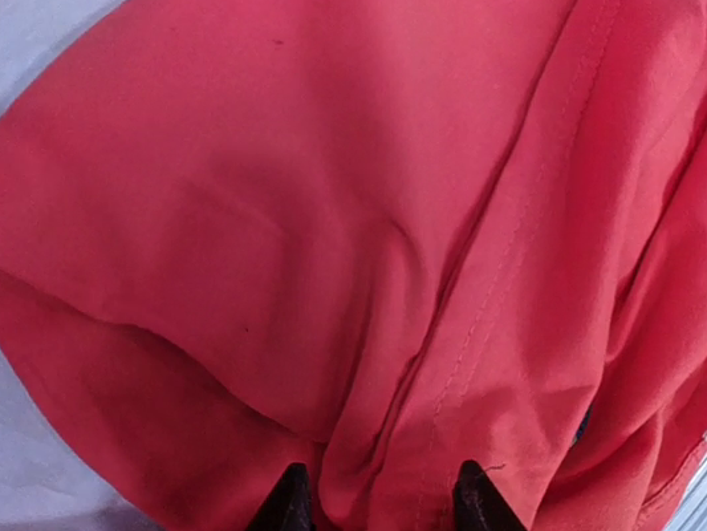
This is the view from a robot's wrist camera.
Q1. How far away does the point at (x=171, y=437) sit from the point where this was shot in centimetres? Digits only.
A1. 10.5

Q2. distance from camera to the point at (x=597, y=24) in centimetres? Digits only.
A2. 12.1

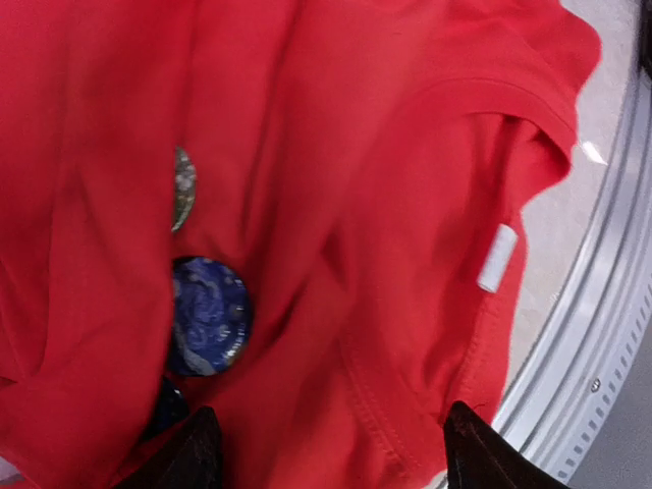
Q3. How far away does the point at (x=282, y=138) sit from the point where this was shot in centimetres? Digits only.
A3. 12.2

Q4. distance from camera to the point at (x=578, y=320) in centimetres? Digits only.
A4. 18.3

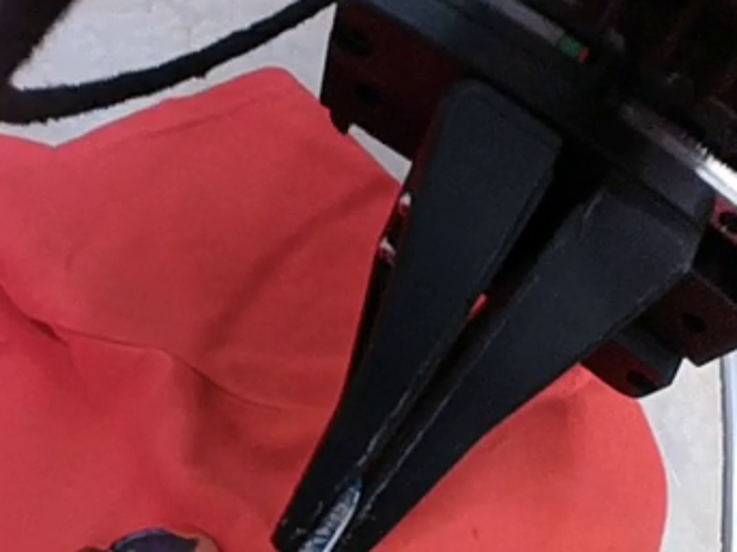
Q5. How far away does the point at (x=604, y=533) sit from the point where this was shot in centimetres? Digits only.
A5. 16.9

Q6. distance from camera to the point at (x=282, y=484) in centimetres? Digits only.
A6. 18.8

